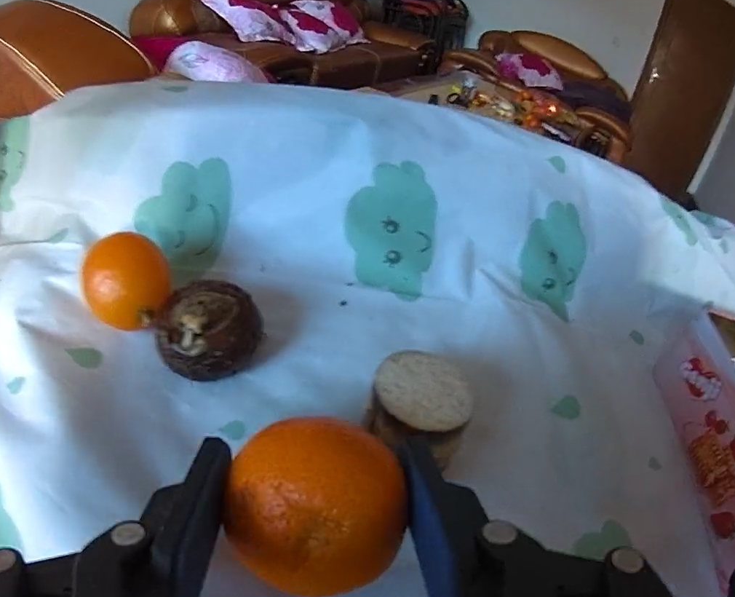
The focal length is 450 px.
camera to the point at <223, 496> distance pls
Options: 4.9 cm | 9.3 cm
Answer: 9.3 cm
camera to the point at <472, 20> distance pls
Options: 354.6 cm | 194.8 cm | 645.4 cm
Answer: 354.6 cm
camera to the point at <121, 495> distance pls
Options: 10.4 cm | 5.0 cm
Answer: 10.4 cm
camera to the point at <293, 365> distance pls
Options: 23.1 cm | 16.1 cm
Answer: 16.1 cm
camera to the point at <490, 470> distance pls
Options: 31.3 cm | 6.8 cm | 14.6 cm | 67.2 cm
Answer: 14.6 cm
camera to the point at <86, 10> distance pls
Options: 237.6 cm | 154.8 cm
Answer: 154.8 cm
